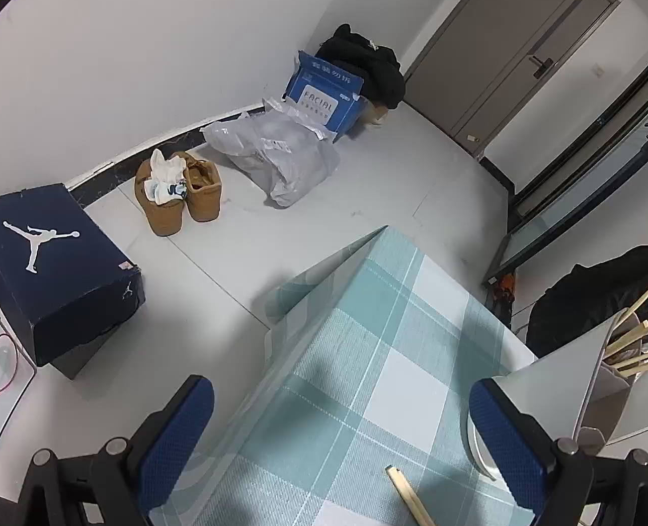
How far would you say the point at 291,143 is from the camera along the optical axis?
0.872m

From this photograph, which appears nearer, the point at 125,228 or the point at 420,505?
the point at 420,505

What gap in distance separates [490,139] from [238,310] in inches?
88.17

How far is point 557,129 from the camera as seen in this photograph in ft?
5.344

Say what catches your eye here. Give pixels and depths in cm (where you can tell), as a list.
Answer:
- pale tiled floor [219, 275]: 68.3 cm
- dark blue shoebox [58, 270]
- teal-and-white plaid cloth [390, 355]: 24.3 cm
- grey plastic bag [279, 159]: 78.0 cm

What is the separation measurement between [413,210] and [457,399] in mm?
1047

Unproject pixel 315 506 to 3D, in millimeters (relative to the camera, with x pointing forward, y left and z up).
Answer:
(152, 7, -152)

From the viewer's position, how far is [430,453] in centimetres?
20.6

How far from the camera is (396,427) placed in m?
0.208

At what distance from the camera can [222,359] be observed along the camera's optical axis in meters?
0.580

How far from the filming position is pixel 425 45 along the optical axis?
5.912ft

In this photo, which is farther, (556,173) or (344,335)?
(556,173)

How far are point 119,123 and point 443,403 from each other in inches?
32.33

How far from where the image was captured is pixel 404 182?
1.317m

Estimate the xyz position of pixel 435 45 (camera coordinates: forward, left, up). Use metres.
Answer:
(1.780, -0.789, 1.651)

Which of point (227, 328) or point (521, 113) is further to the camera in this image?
point (521, 113)

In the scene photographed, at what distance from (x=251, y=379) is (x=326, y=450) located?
444mm

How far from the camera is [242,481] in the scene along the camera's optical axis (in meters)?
0.145
